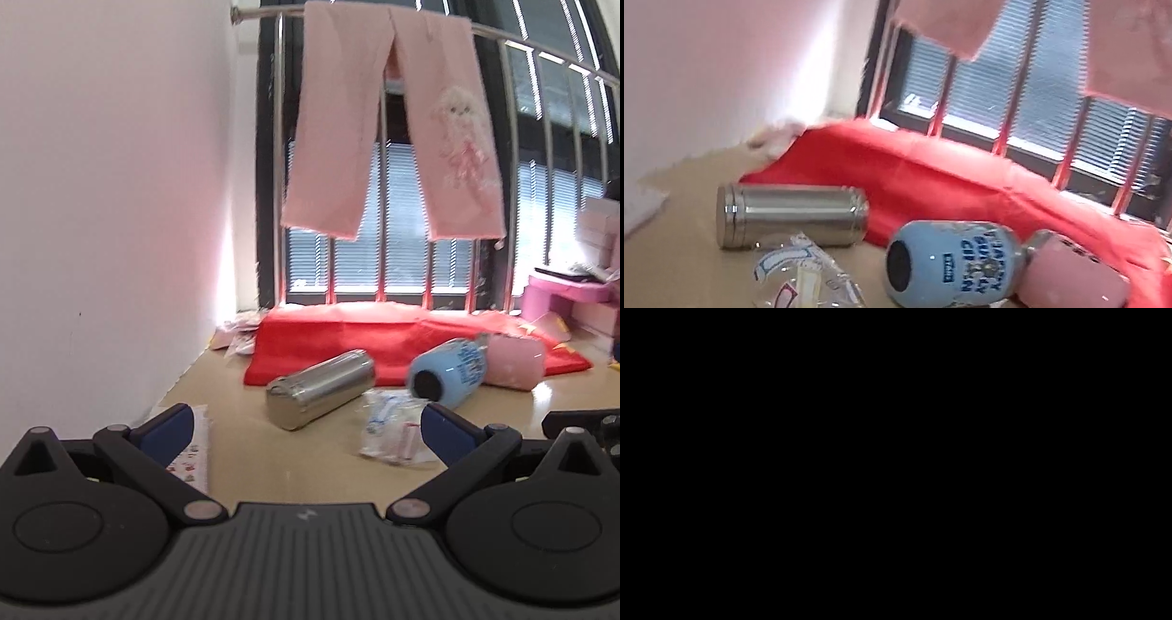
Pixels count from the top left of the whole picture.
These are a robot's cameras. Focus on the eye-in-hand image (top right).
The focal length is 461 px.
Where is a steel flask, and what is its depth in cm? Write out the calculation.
Position in the image: (790, 216)
Opposite edges: (716, 216), (867, 216)
Apparent size = 867 − 716 = 151 px
True size ≈ 15.3 cm
Depth = focal length × true size / apparent size = 461 × 15.3 / 151 = 46.7 cm
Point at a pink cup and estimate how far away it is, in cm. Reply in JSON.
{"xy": [1078, 293], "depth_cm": 38.9}
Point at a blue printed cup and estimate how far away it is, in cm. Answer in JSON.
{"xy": [951, 273], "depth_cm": 37.7}
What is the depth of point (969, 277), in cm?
38.5
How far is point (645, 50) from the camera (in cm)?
48.7
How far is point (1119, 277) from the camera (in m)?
0.383
